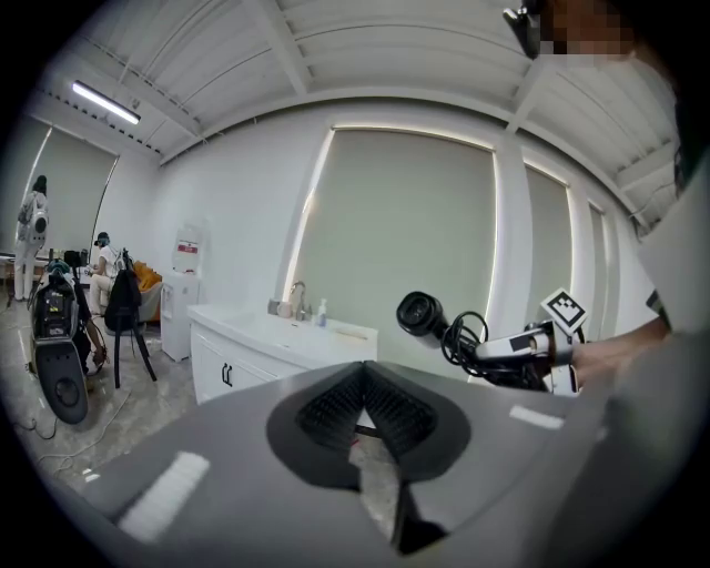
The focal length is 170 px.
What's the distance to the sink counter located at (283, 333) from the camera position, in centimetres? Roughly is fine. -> The sink counter located at (283, 333) sits about 78 cm away.
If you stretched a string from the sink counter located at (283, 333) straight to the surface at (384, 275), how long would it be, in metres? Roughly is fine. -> About 0.74 m.
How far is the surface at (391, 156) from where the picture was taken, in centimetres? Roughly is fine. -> About 124 cm from the camera.
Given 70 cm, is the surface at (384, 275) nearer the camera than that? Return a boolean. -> false
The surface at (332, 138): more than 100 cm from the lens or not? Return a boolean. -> true
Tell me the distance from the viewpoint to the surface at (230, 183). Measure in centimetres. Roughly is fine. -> It's roughly 133 cm from the lens.
